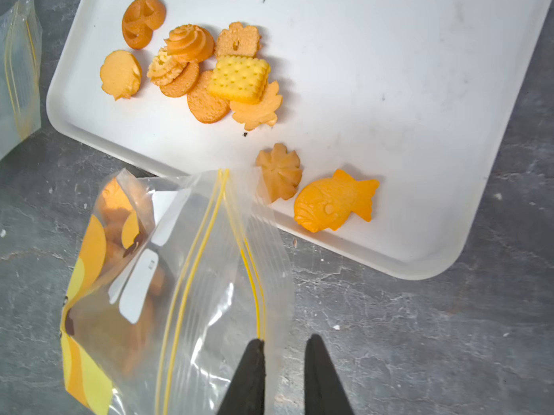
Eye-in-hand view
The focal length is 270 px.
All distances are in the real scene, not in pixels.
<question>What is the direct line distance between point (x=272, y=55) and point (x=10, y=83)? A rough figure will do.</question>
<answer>30 cm</answer>
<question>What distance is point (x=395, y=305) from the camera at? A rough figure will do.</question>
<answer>19 cm</answer>
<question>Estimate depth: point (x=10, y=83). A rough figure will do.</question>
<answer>30 cm</answer>
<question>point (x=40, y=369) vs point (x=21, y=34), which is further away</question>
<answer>point (x=21, y=34)</answer>
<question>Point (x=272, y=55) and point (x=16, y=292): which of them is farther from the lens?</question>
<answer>point (x=16, y=292)</answer>
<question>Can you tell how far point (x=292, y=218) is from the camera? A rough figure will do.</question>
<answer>21 cm</answer>
